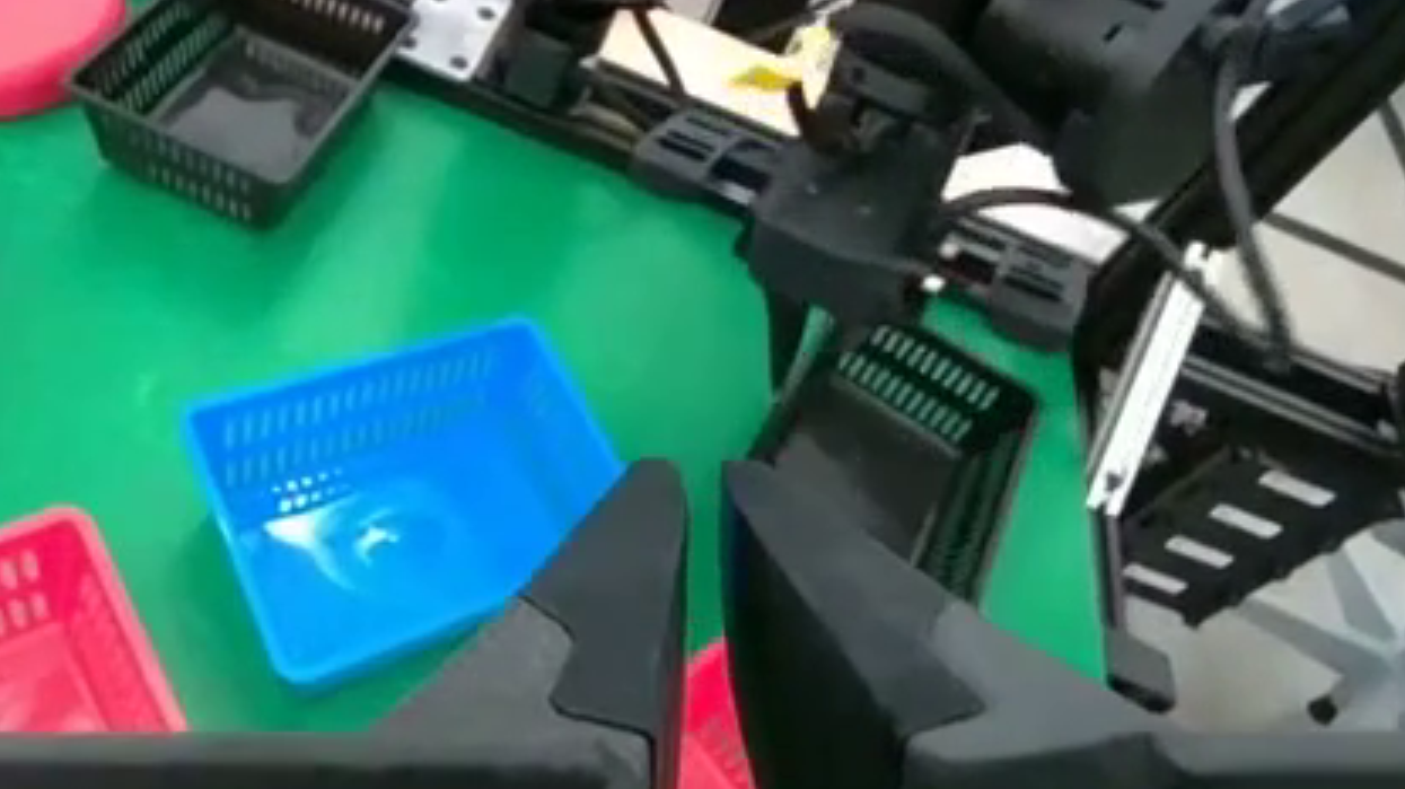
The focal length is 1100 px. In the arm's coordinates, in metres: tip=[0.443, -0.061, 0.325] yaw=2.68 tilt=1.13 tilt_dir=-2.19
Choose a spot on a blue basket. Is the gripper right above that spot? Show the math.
Blue basket: pixel (407, 468)
Where the gripper would land: below the picture
Error right in the picture ≈ 0.005 m
Error up in the picture ≈ 0.214 m
Picture right, in the arm's axes = (cos(yaw), sin(yaw)) = (cos(2.68), sin(2.68)) = (-0.895, 0.445)
Picture up, in the arm's axes = (-sin(yaw), cos(yaw)) = (-0.445, -0.895)
Move = error right · picture right + error up · picture up = 0.005 · (-0.895, 0.445) + 0.214 · (-0.445, -0.895) = (-0.100, -0.189) m
New position = tip + move = (0.443, -0.061) + (-0.100, -0.189) = (0.343, -0.250) m
Length of the move = √((-0.100)² + (-0.189)²) = 0.214 m
Lined up (within 0.02 m)? 0.214 ≥ 0.02, so no
